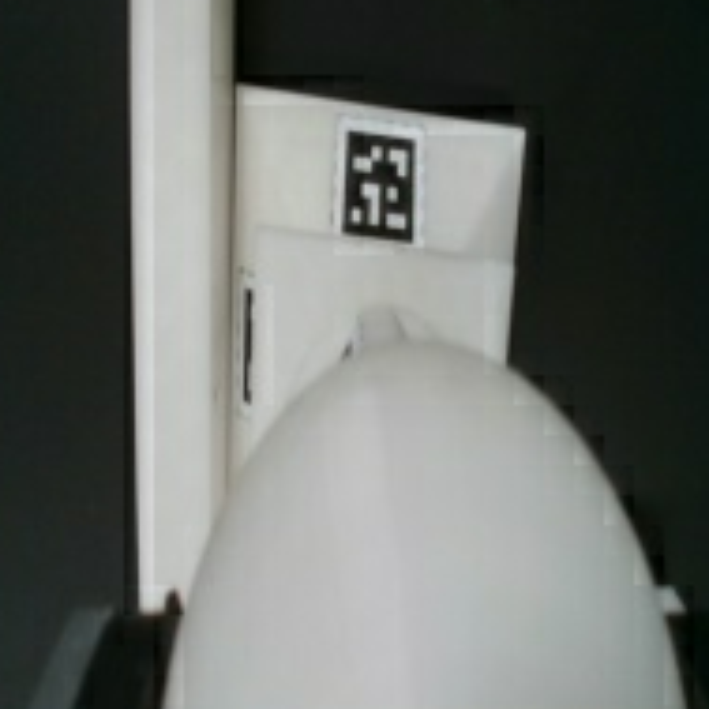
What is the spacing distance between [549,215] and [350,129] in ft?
0.218

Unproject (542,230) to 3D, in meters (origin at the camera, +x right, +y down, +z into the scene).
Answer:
(0.060, -0.022, 0.189)

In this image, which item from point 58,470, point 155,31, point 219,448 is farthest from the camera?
point 58,470

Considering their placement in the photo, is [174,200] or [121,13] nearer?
[174,200]

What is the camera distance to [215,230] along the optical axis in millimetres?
166

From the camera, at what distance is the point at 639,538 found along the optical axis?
0.668 feet

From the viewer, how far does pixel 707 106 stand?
0.603 feet

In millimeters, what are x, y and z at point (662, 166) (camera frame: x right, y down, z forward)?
(98, -34, 186)

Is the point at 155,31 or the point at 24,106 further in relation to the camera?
the point at 24,106

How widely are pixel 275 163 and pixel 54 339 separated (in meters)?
0.082

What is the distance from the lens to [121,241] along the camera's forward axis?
190 mm

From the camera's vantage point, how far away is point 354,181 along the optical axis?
0.560 feet

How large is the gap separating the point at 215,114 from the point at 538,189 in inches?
3.94

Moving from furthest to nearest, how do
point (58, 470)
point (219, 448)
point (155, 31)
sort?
point (58, 470) → point (219, 448) → point (155, 31)

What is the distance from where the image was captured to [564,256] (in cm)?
19.0

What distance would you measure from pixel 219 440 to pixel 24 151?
0.262 feet

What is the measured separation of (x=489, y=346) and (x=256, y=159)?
0.081 meters

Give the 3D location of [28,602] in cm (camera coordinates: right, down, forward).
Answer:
(-11.2, 4.8, 20.8)

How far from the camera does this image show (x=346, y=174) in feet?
0.562

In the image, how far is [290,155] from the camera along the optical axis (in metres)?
0.174

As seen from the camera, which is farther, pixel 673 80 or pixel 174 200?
pixel 673 80

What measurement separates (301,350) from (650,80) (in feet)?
0.415

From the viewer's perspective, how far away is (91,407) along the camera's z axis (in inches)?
7.79
